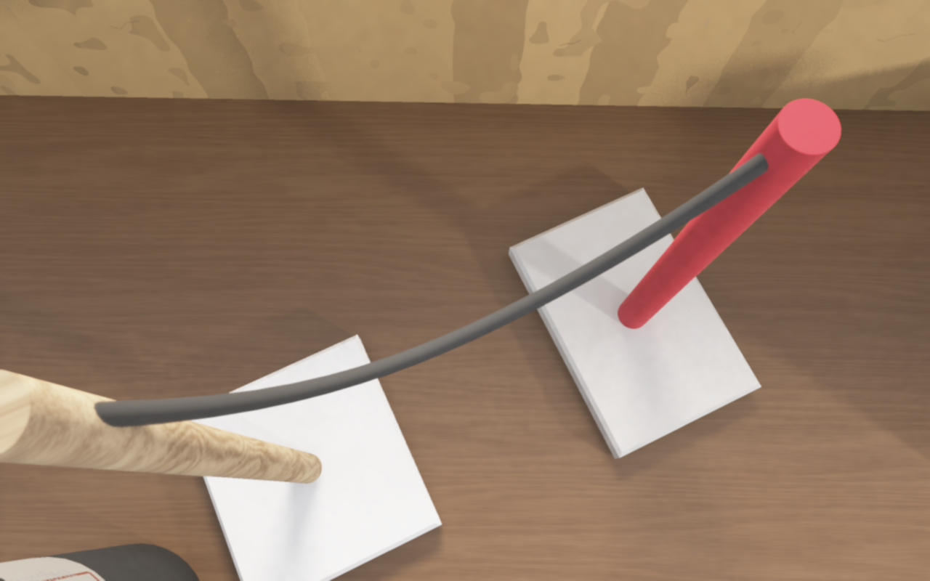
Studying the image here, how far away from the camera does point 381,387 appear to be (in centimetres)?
37.2

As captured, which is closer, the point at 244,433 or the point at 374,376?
the point at 374,376

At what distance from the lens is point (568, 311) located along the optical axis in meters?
0.369

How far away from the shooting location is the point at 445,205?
40.2 centimetres

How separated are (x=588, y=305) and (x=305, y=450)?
0.164m

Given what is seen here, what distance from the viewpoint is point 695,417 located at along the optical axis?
1.163ft

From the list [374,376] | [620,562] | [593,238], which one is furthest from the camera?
[593,238]

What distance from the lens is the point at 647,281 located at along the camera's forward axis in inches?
12.14

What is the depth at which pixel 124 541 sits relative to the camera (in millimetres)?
350

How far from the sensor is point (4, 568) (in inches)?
9.31

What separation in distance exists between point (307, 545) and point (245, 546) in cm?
3.0

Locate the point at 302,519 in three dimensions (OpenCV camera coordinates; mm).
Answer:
(-79, 111, 339)

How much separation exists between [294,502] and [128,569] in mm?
76

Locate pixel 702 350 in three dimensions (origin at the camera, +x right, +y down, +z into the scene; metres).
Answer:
(0.124, 0.031, 0.363)

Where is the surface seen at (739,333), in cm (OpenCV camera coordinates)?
(15.0, 2.4, 38.1)

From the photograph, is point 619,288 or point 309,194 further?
point 309,194

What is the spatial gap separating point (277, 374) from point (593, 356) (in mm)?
164

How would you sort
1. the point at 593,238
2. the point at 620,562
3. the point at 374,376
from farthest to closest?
the point at 593,238
the point at 620,562
the point at 374,376

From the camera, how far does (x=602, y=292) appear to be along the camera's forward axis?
0.372m

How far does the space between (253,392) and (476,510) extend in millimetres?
205

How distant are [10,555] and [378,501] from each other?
18.7 cm

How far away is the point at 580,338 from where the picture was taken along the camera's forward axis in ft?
1.197

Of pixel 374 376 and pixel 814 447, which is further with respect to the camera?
pixel 814 447
